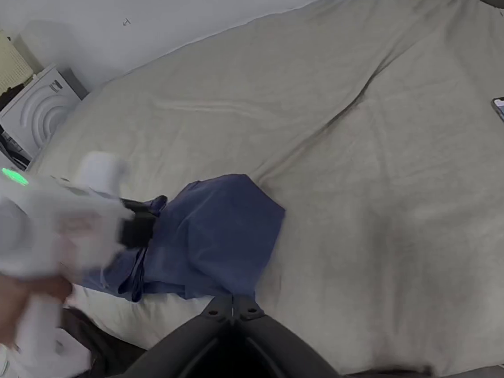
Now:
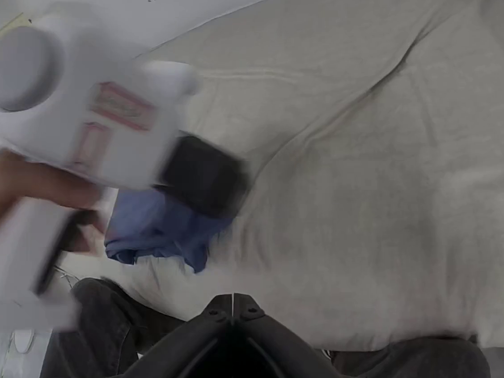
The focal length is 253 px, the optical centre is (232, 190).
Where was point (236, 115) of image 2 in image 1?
[196, 150]
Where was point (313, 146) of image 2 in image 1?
[266, 184]
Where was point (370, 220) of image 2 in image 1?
[318, 260]
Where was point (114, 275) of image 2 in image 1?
[81, 305]
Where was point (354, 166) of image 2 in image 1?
[304, 206]
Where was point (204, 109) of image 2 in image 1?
[167, 142]
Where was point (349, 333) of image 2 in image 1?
hidden
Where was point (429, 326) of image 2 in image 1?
[377, 362]
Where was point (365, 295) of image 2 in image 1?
[312, 333]
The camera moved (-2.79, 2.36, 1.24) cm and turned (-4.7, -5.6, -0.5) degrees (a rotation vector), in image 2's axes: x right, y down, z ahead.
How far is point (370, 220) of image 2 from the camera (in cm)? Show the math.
In image 1: (318, 260)
Lens distortion: too large to triangulate
Depth ~ 23.5 cm
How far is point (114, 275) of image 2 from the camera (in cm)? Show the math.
In image 1: (81, 305)
Lens distortion: too large to triangulate
Depth ~ 42.7 cm
